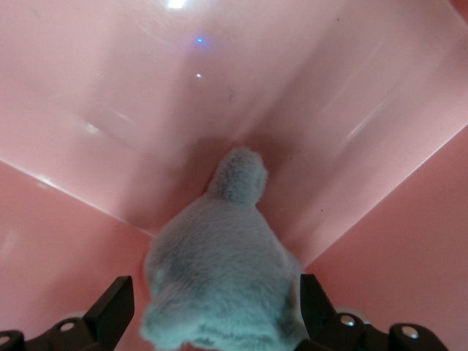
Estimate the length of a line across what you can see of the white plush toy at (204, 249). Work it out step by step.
True span ≈ 7.0 cm
Edge pixels: (151, 249), (284, 249)
Span in the image = 284 − 151 = 133 px
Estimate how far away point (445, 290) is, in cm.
15.4
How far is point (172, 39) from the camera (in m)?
0.144
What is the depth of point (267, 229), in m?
0.154
